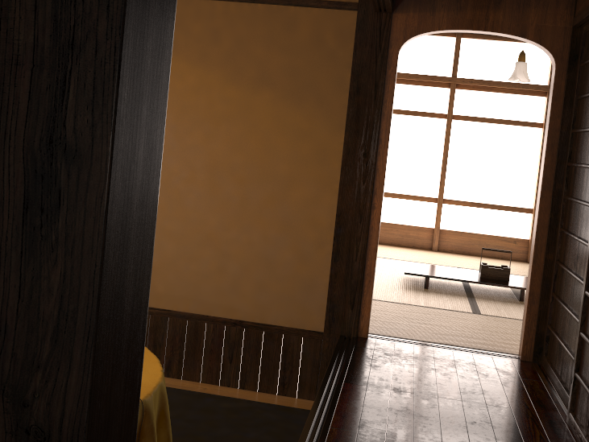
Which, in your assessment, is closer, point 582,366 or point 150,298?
point 582,366

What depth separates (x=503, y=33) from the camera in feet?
13.6

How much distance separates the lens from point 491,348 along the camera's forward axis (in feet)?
14.9

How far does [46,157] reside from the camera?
0.54m

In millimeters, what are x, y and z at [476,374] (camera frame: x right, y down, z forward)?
(1001, 842, 3986)

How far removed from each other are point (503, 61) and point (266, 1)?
8.97 metres

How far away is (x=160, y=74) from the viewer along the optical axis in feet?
1.99

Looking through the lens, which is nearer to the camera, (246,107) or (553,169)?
(553,169)

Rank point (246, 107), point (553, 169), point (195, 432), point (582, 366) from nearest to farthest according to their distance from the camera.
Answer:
point (582, 366)
point (195, 432)
point (553, 169)
point (246, 107)

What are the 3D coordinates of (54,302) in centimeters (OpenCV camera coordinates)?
(-18, 6, 55)

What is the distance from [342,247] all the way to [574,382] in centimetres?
159

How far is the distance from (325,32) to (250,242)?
1397mm

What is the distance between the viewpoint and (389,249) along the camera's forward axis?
8.31 metres

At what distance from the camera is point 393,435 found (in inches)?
121

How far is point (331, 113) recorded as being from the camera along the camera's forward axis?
172 inches

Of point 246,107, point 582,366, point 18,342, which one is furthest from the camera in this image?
point 246,107

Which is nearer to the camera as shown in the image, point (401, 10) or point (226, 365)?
point (401, 10)

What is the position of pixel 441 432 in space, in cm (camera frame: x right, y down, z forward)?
(63, 91, 314)

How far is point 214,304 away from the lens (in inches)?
182

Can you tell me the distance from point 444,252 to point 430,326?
3.68 m

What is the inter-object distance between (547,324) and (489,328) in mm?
814

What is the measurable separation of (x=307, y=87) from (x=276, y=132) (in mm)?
340

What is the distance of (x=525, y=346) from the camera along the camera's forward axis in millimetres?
4328
